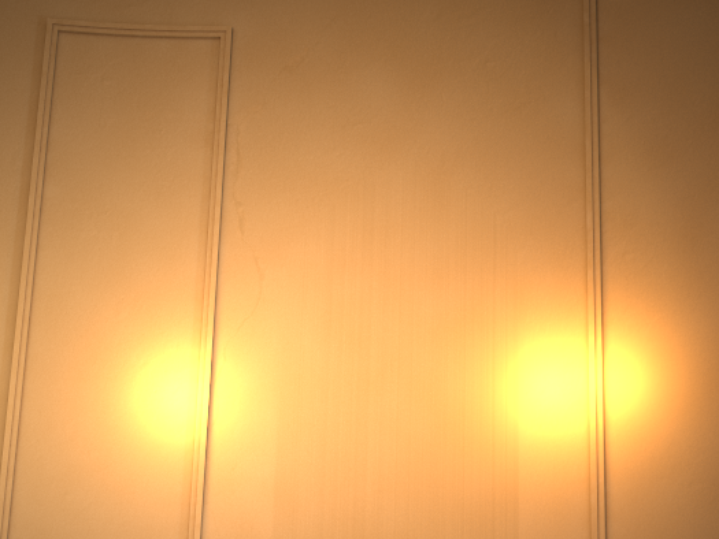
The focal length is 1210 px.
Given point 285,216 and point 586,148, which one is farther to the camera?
point 285,216

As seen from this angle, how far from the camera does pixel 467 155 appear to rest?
4367 mm

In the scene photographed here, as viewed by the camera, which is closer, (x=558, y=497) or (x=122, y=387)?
(x=558, y=497)

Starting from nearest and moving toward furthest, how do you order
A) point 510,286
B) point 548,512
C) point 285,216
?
point 548,512 < point 510,286 < point 285,216

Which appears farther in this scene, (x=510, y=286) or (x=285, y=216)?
(x=285, y=216)

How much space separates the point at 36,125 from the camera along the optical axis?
15.0 feet

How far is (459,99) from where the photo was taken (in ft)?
14.6

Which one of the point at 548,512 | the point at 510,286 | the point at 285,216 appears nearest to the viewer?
the point at 548,512

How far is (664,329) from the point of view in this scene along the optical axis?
152 inches

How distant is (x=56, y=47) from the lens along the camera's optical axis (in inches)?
185

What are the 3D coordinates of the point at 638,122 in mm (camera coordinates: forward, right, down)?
(4130, 933, -487)

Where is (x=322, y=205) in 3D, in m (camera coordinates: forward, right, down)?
(4.46, -0.14, -0.23)

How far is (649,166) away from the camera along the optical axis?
4059 millimetres

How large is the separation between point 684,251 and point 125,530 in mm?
2089

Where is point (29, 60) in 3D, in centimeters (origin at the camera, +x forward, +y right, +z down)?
(467, -125, -79)

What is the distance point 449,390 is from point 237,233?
3.27 ft

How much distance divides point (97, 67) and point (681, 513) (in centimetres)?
269

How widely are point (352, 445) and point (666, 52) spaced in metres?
1.69

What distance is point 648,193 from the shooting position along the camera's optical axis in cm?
403

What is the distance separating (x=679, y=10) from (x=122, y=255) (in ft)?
6.96

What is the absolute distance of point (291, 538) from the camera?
13.4ft

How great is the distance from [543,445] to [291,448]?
873 millimetres

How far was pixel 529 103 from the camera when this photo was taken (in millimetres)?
4343
